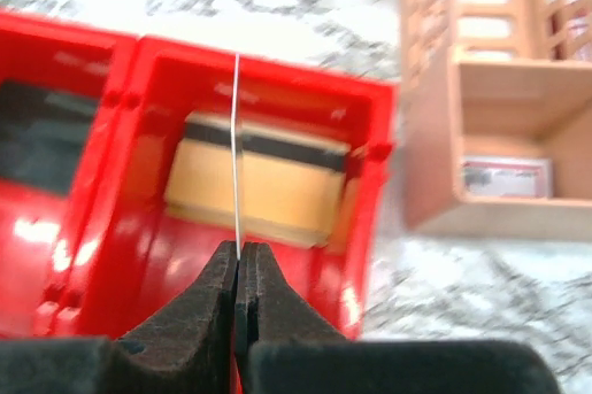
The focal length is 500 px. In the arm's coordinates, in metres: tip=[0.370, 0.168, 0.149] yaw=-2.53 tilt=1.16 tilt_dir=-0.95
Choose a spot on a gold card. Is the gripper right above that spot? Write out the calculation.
Gold card: at (253, 187)
Spot straight below the gripper: (259, 290)
Gap right in the picture: about -0.002 m
Gap up in the picture: about 0.053 m
Picture right, in the arm's axes = (cos(yaw), sin(yaw)) = (cos(-2.53), sin(-2.53)) = (-0.819, -0.574)
Picture up, in the arm's axes = (-sin(yaw), cos(yaw)) = (0.574, -0.819)
Move = gap right * picture right + gap up * picture up = -0.002 * (-0.819, -0.574) + 0.053 * (0.574, -0.819) = (0.032, -0.042) m
New position = tip + move = (0.370, 0.168) + (0.032, -0.042) = (0.402, 0.126) m
Distance to move = sqrt(0.032^2 + (-0.042)^2) = 0.053 m
Lined up (within 0.02 m)? 0.053 >= 0.02, so no
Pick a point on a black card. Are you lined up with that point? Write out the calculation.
Black card: at (31, 137)
Spot straight below the gripper: (259, 290)
Gap right in the picture: about -0.132 m
Gap up in the picture: about 0.087 m
Picture right, in the arm's axes = (cos(yaw), sin(yaw)) = (cos(-2.53), sin(-2.53)) = (-0.819, -0.574)
Picture up, in the arm's axes = (-sin(yaw), cos(yaw)) = (0.574, -0.819)
Move = gap right * picture right + gap up * picture up = -0.132 * (-0.819, -0.574) + 0.087 * (0.574, -0.819) = (0.158, 0.005) m
New position = tip + move = (0.370, 0.168) + (0.158, 0.005) = (0.528, 0.173) m
Distance to move = sqrt(0.158^2 + 0.005^2) = 0.158 m
Lined up (within 0.02 m)? 0.158 >= 0.02, so no
